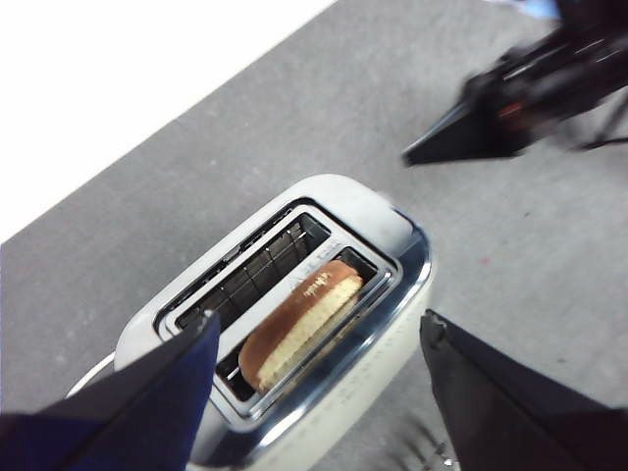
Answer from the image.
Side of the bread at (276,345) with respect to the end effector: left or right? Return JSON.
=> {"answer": "left"}
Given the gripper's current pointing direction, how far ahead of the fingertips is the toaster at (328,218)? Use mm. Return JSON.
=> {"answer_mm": 250}
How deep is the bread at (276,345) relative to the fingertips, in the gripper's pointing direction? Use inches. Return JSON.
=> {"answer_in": 4.7}
